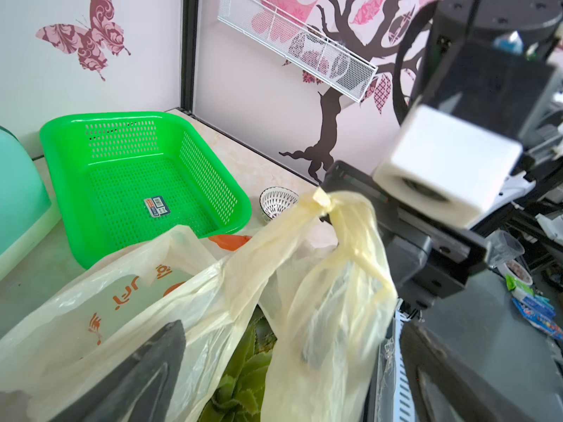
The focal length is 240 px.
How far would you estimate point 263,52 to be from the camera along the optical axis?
67.4 centimetres

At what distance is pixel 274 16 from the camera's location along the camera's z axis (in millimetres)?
608

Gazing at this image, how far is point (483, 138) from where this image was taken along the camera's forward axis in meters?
0.065

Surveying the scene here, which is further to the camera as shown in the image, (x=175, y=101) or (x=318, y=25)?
(x=175, y=101)

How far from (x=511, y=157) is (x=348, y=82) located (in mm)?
652

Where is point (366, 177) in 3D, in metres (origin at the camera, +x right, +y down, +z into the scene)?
(0.055, -0.021, 0.151)

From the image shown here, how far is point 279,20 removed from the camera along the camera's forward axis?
2.000 feet

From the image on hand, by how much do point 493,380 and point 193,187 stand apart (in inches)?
29.62

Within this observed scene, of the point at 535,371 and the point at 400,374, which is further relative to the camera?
the point at 535,371

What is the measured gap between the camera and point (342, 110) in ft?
2.199

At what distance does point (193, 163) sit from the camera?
1.880 feet

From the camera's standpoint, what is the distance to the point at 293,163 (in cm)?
82.5

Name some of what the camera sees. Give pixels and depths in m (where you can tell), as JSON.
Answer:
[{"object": "small tight knot", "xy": [324, 200]}, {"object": "small patterned bowl", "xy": [276, 200], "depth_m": 0.592}]

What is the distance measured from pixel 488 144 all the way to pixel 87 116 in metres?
0.644

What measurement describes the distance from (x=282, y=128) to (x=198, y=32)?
1.214 ft

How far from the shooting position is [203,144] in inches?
21.77

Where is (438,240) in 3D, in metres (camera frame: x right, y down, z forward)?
(0.091, 0.016, 0.134)

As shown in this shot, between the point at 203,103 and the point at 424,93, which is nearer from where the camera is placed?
the point at 424,93
